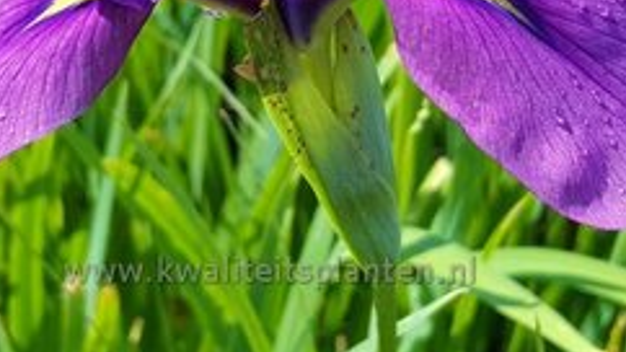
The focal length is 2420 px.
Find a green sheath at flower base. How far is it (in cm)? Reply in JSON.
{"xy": [332, 128], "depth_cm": 35.8}
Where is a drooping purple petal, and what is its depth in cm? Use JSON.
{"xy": [585, 76], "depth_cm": 34.8}
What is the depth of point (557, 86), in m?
0.346
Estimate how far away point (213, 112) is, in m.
0.511
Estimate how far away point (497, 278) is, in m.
0.446
